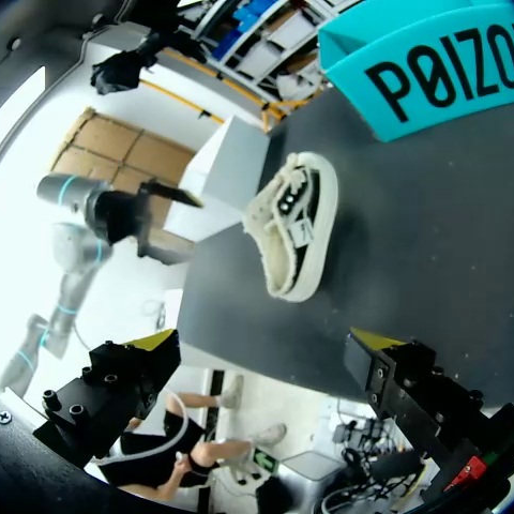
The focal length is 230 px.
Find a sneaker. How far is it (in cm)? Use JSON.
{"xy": [290, 225], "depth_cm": 30.6}
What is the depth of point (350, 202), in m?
0.323
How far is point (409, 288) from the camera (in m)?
0.213
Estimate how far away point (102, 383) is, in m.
0.054
